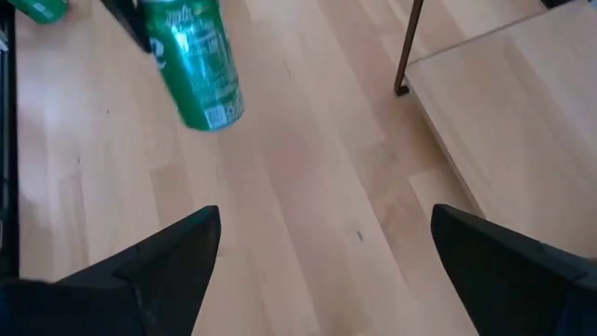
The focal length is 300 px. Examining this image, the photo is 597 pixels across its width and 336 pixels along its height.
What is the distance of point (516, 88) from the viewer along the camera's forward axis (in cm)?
29.0

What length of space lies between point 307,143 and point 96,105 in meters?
0.309

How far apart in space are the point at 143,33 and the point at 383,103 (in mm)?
253

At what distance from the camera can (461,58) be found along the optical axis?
0.309m

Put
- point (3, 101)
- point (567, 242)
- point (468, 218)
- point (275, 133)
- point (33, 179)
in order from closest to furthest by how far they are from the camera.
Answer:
point (468, 218)
point (567, 242)
point (275, 133)
point (33, 179)
point (3, 101)

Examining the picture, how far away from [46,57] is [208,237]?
56.6 centimetres

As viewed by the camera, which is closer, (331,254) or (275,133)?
(331,254)

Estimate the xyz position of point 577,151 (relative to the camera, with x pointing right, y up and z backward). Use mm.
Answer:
(244, 15, -264)

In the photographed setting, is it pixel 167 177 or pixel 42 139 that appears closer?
pixel 167 177

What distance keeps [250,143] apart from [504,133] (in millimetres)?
264

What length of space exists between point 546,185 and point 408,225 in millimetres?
122

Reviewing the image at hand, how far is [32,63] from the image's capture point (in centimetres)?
47.2

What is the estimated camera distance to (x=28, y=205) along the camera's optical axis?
0.391 meters

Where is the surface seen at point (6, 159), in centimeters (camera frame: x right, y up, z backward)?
(-40.8, 1.4, -41.6)

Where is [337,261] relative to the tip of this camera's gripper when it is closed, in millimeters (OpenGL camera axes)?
(27, -76, -201)

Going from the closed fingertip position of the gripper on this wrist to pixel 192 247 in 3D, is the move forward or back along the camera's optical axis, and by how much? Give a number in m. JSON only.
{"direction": "back", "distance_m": 0.027}

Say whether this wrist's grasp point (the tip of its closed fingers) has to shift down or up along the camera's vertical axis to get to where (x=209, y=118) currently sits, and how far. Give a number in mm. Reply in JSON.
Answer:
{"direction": "up", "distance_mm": 65}

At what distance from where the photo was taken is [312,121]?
0.362 metres

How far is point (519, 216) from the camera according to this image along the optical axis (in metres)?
0.257

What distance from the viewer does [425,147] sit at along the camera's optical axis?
33.2 cm

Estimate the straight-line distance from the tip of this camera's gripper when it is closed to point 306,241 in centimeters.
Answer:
22.0

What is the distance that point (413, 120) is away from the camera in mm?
343

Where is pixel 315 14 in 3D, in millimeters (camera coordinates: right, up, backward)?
(21, 210, -411)

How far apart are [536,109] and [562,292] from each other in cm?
28.8

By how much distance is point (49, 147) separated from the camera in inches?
16.33

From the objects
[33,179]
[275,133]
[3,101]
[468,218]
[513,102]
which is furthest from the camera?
[3,101]
